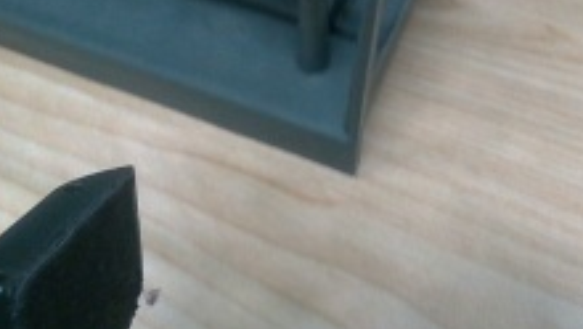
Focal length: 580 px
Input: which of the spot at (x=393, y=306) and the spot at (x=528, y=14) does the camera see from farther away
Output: the spot at (x=528, y=14)
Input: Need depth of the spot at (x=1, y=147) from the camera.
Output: 164 millimetres
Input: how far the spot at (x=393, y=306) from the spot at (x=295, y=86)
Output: 61 millimetres
